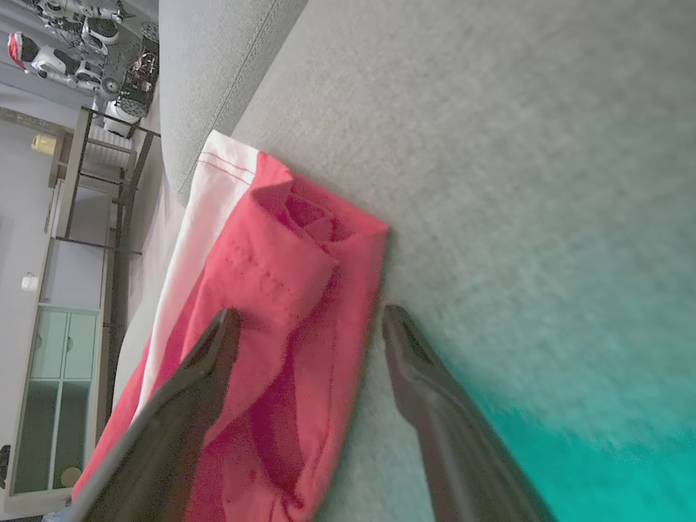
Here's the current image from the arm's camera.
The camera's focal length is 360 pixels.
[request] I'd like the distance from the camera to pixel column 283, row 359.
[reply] 4.6in.
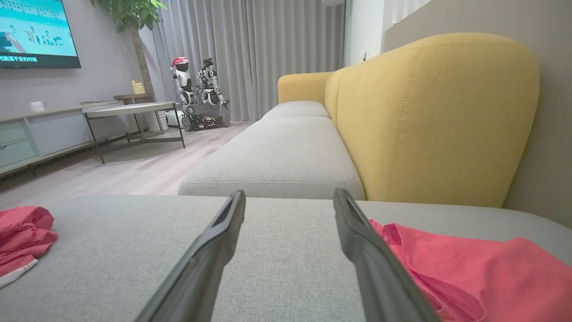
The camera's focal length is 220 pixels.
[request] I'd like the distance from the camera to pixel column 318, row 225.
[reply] 13.4in.
